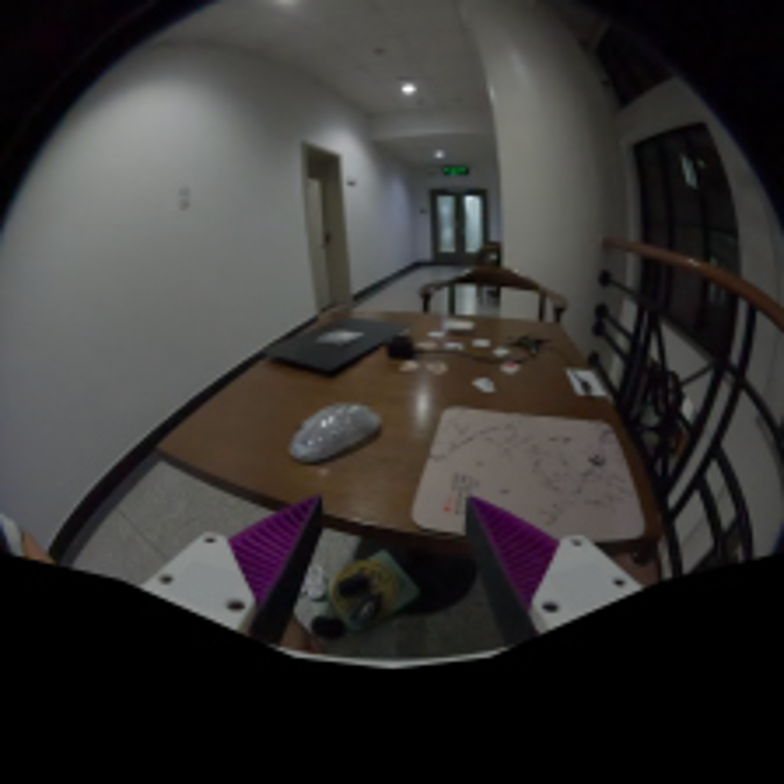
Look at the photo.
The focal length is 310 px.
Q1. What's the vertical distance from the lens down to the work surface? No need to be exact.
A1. 25 cm

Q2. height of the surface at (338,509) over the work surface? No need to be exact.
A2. 0 cm

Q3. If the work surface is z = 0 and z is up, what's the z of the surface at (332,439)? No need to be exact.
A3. 2 cm

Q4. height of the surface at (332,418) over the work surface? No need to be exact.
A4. 3 cm

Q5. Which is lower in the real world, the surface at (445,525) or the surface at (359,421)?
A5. the surface at (445,525)

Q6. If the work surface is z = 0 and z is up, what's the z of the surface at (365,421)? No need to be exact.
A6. 2 cm

